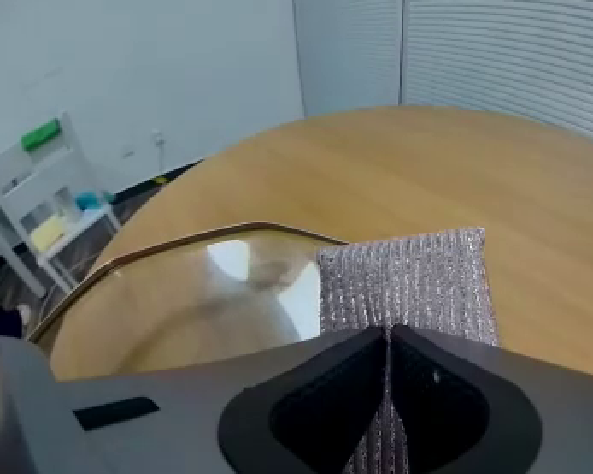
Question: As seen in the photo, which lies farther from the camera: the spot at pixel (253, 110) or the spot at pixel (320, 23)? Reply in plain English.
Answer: That's the spot at pixel (253, 110).

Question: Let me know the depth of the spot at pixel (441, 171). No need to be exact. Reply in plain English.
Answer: Looks like 12 in.

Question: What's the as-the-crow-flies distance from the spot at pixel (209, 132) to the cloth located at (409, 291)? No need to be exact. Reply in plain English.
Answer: 82 in or so.

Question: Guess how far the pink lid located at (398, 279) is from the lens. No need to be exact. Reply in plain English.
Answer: I can't spot any pink lid.

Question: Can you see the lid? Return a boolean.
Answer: true

